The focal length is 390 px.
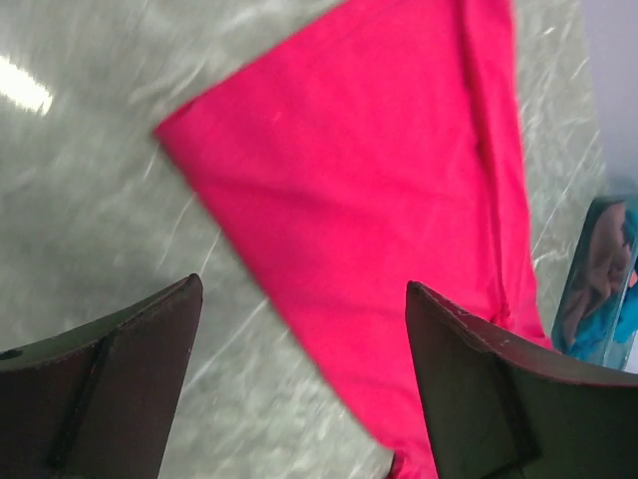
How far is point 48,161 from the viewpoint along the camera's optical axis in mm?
153

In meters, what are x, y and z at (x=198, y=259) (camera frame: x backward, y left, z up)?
(-0.205, 0.062, -0.009)

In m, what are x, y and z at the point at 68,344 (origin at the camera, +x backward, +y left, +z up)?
(-0.083, 0.053, -0.022)

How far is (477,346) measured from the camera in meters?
0.085

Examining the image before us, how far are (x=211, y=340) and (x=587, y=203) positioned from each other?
69.9 cm

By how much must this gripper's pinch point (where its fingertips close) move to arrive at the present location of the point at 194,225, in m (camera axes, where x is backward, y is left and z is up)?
(-0.050, 0.057, 0.026)

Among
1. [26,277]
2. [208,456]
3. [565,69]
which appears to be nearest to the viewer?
[26,277]

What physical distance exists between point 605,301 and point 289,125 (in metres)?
0.634

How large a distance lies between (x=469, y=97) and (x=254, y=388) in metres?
0.289

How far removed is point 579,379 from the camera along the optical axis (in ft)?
0.186

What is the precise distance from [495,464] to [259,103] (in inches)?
7.43

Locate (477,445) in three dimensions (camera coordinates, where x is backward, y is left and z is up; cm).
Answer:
(-8.2, -3.4, -4.3)

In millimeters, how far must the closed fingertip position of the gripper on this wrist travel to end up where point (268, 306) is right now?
98

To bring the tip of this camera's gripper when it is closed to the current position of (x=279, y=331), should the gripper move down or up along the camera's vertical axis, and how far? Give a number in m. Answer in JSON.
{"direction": "down", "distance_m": 0.040}

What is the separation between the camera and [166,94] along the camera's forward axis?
0.583 ft

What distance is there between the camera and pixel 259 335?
24.1 centimetres

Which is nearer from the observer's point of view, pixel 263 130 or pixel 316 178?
pixel 263 130

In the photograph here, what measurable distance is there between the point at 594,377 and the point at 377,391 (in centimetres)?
29.0

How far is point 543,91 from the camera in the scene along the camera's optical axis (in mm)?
454

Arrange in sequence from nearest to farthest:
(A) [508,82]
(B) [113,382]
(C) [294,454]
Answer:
(B) [113,382], (C) [294,454], (A) [508,82]

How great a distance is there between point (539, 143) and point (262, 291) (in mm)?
416

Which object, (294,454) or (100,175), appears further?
(294,454)

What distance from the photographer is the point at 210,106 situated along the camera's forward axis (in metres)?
0.190

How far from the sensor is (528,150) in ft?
1.502

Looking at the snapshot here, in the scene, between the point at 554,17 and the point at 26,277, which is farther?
the point at 554,17

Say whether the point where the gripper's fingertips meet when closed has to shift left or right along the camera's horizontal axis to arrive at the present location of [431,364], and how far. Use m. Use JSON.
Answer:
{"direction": "right", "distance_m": 0.040}

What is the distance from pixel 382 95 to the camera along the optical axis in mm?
268
